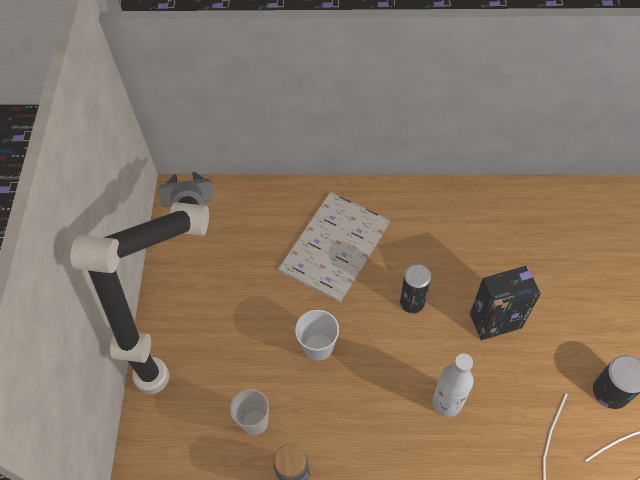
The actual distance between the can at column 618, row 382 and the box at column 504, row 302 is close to 25 centimeters.
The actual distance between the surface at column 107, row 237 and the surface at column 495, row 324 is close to 77 centimeters.
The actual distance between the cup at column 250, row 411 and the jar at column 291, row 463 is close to 19 centimeters.
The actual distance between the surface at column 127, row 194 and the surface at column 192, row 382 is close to 41 centimeters.
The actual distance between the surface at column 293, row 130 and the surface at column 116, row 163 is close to 39 centimeters.
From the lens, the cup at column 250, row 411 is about 146 centimeters away.
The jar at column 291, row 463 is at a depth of 131 centimeters.
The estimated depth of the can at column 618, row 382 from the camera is 136 centimeters.
